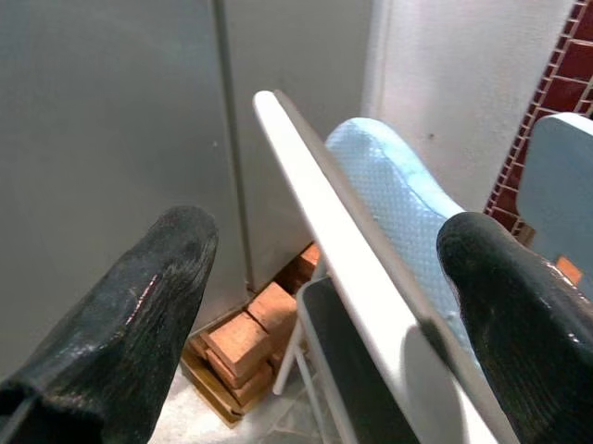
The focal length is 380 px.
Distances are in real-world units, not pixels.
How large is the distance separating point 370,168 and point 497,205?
513 mm

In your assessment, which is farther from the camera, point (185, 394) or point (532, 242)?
point (185, 394)

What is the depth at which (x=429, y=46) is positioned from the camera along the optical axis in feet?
2.28

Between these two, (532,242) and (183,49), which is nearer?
(183,49)

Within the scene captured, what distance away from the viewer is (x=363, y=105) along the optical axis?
84.2 centimetres

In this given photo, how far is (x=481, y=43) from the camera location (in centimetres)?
62.6

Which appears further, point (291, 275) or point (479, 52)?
point (291, 275)

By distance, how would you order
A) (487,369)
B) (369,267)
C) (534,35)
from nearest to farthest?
(487,369) < (369,267) < (534,35)

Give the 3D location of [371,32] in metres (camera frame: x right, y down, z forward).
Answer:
(0.157, -0.371, 0.745)

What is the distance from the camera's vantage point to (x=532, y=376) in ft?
0.21

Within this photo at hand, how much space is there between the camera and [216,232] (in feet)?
0.32

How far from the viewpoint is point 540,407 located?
63 mm

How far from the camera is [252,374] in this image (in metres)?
0.80

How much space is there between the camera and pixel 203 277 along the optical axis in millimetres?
88

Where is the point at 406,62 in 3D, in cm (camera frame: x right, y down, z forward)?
(22.7, -31.0, 74.2)

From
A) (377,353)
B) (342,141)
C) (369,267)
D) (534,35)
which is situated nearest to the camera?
(377,353)

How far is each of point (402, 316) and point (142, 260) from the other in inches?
3.41

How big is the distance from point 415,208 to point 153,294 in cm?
25.2

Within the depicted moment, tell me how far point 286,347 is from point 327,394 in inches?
15.08

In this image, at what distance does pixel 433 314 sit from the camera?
123mm

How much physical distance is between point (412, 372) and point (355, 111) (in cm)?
78.3

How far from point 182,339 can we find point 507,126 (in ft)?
2.43

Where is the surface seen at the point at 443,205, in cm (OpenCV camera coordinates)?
(11.3, -0.8, 27.8)
